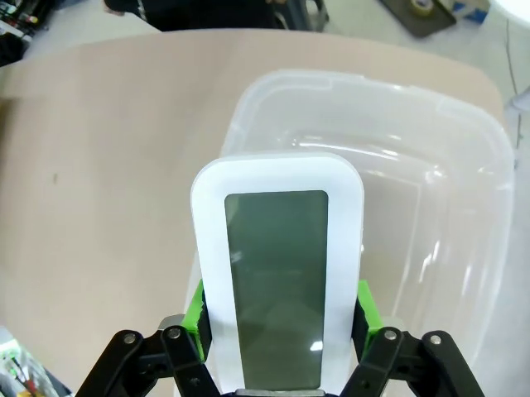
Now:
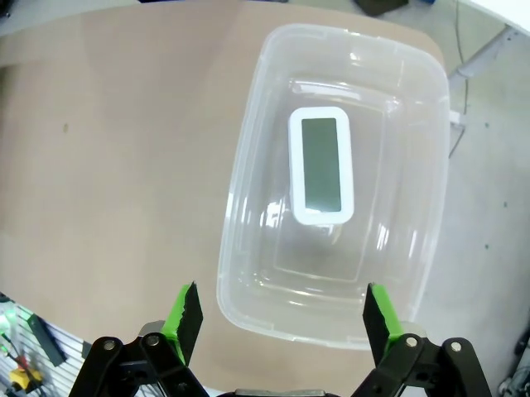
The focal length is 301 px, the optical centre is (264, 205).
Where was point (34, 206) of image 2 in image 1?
[29, 255]
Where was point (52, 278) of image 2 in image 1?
[45, 329]
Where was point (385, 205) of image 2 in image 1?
[408, 312]
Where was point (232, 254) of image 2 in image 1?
hidden
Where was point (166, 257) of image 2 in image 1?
hidden
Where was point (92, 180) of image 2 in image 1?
[77, 242]
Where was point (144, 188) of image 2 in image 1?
[125, 261]
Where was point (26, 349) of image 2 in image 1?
[35, 374]
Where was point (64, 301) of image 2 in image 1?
[56, 353]
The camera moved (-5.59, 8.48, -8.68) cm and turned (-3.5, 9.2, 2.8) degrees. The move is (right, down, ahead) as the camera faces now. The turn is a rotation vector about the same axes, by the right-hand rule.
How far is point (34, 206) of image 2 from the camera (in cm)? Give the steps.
In image 1: (29, 255)
Lens distortion: too large to triangulate
Depth by eye ≈ 43.4 cm
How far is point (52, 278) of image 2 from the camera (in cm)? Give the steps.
In image 1: (45, 329)
Lens distortion: too large to triangulate
Depth by eye ≈ 43.0 cm
